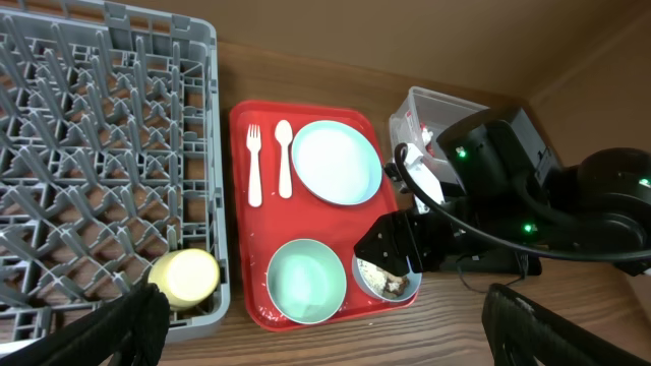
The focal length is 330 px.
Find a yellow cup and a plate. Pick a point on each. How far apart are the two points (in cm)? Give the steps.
Yellow cup: at (184, 273), depth ≈ 35.8 cm
Plate: at (338, 167), depth ≈ 63.6 cm
Gap across the image ≈ 22.0 cm
Depth gap = 63.6 − 35.8 = 27.8 cm
Distance = √(gap across the image² + depth gap²) = √(22.0² + 27.8²) = 35.5 cm
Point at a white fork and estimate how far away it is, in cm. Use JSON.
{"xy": [254, 140], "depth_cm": 58.9}
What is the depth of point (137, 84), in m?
0.534
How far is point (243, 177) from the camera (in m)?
0.554
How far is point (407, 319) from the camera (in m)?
0.548
